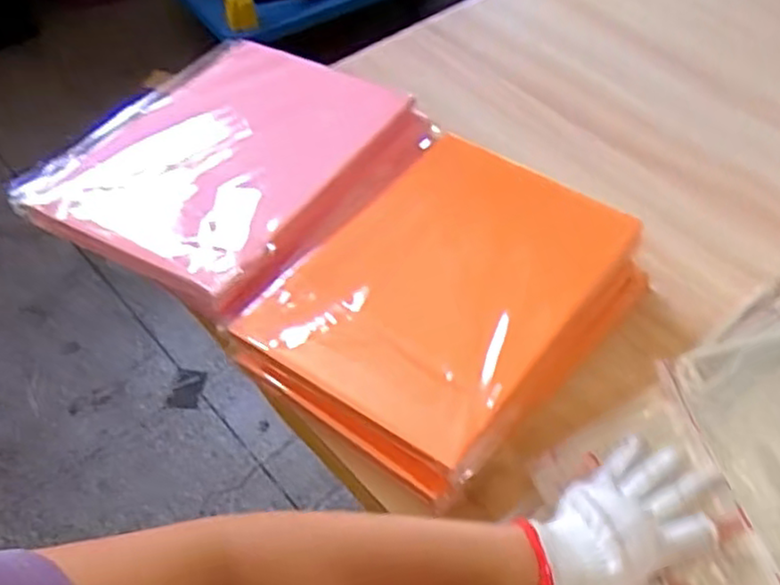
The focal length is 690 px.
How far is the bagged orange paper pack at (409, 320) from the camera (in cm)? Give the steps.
Endpoints: (563, 185), (332, 429)
Actual span ≈ 29.3 cm
Apparent span = √((563 − 332)² + (429 − 185)²) = 336 px
Depth = focal length × actual span / apparent span = 690 × 29.3 / 336 = 60.2 cm
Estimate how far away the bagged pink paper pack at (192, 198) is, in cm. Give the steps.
Endpoints: (9, 198), (426, 126)
Actual span ≈ 38.7 cm
Apparent span = √((426 − 9)² + (198 − 126)²) = 423 px
Depth = focal length × actual span / apparent span = 690 × 38.7 / 423 = 63.1 cm
